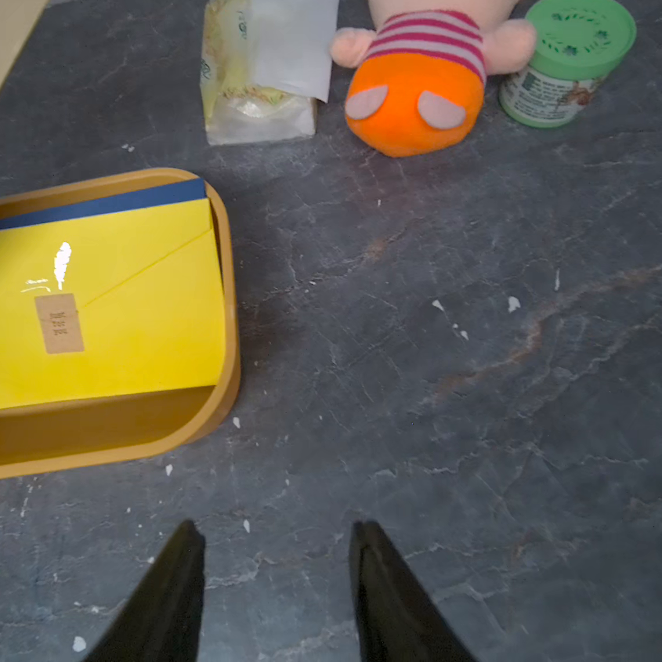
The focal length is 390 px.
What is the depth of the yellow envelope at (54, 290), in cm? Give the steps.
True size ≈ 10.4 cm
Edges: (44, 223), (72, 399)
Size in pixels = √((72 − 44)² + (399 − 223)²) = 178 px
Depth = focal length × true size ÷ size in pixels = 390 × 10.4 ÷ 178 = 22.8 cm
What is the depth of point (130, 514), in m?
0.242
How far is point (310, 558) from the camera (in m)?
0.222
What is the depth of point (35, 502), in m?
0.252
